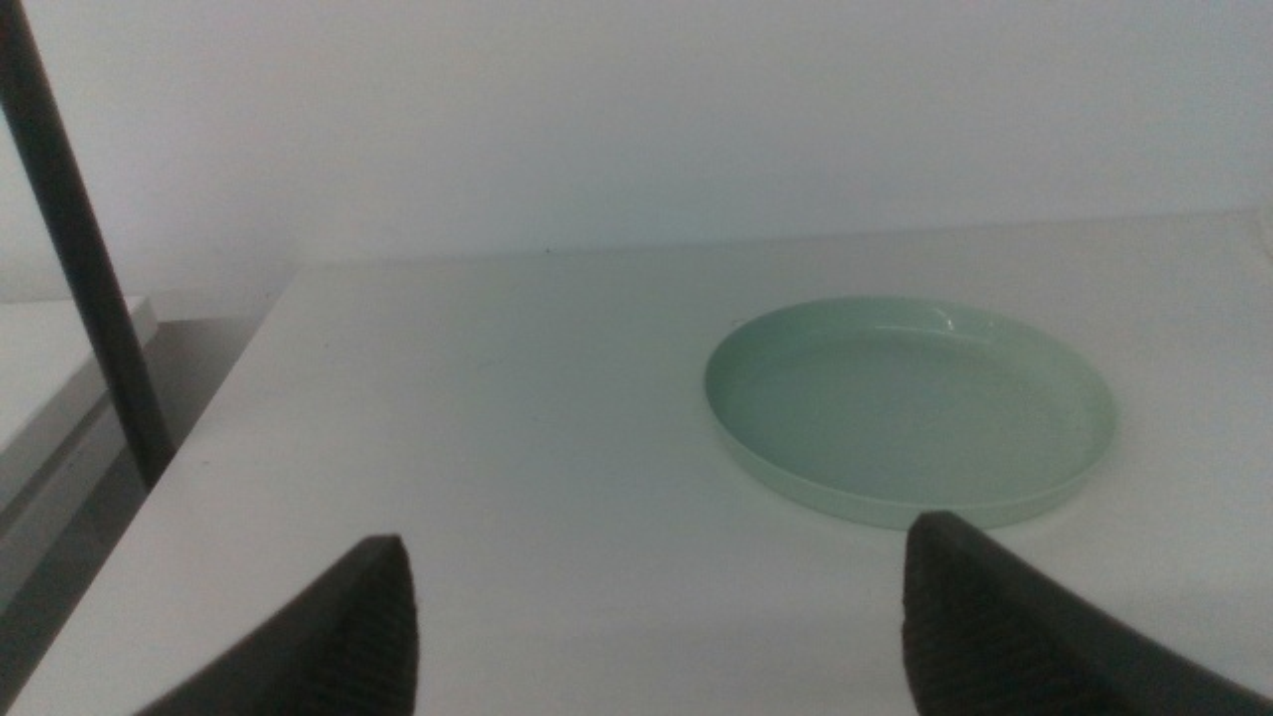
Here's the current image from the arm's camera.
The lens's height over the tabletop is 241 mm.
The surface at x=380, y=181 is 60 mm above the tabletop.
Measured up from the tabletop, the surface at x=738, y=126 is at 82 mm.
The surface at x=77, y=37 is 162 mm above the tabletop.
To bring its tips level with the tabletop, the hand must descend 158 mm.
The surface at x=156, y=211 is 48 mm above the tabletop.
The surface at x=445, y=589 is 0 mm above the tabletop.
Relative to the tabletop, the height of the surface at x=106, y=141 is 97 mm.
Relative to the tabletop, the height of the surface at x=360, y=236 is 21 mm.
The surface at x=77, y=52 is 153 mm above the tabletop.
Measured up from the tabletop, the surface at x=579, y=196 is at 41 mm.
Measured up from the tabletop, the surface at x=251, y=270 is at 0 mm.
